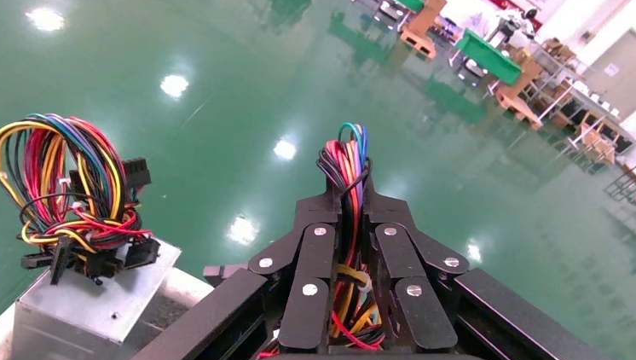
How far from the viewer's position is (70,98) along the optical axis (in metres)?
1.46

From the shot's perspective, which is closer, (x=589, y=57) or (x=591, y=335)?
(x=591, y=335)

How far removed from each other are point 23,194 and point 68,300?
0.224 feet

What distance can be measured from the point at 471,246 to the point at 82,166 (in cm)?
215.8

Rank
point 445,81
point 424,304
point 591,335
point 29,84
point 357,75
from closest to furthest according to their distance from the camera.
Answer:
point 424,304, point 29,84, point 591,335, point 357,75, point 445,81

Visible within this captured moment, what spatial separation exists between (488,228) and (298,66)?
163.4cm

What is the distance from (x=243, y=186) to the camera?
62.16 inches

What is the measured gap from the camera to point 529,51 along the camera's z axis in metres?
4.48

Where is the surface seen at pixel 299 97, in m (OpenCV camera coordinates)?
(-0.111, -0.503, 2.273)

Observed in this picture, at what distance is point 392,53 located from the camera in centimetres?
365.0

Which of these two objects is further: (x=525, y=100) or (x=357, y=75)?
(x=525, y=100)

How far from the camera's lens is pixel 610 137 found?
497.7cm

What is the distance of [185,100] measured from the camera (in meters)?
1.76

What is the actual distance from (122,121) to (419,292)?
1.65m

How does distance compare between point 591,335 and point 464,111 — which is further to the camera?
point 464,111

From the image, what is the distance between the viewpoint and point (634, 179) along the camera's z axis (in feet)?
16.39

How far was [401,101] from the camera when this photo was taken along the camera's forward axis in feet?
9.73

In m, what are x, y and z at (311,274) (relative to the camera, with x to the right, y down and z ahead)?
(-0.002, 0.024, 0.096)

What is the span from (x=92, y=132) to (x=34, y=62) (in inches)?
65.49

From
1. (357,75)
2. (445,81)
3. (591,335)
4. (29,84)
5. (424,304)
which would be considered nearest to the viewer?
(424,304)

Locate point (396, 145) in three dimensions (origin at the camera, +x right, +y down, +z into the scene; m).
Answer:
(0.517, -0.229, 2.457)

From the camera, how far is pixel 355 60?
306.5 cm

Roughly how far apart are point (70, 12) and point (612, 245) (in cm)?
418.4
